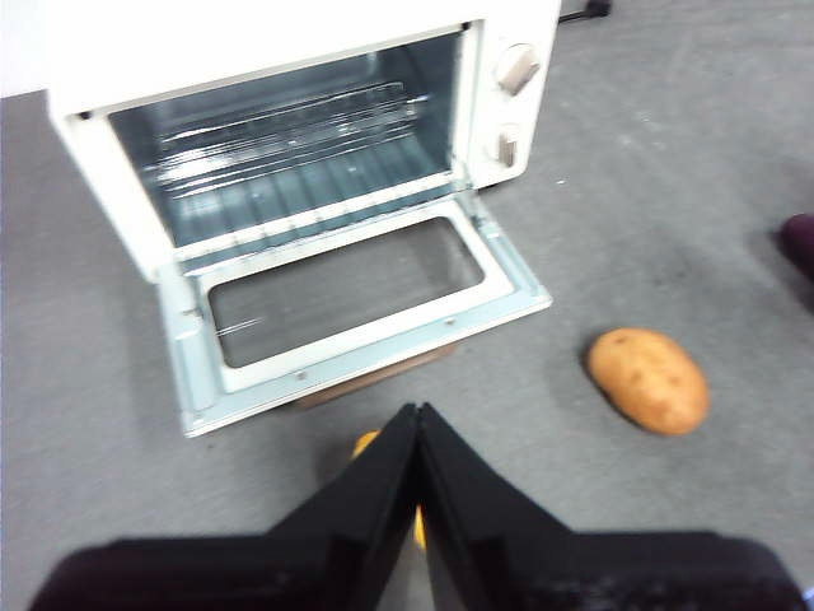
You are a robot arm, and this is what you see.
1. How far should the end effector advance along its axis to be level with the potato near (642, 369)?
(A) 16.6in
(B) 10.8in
B
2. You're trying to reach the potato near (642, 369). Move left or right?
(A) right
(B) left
A
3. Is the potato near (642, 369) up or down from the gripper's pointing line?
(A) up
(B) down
B
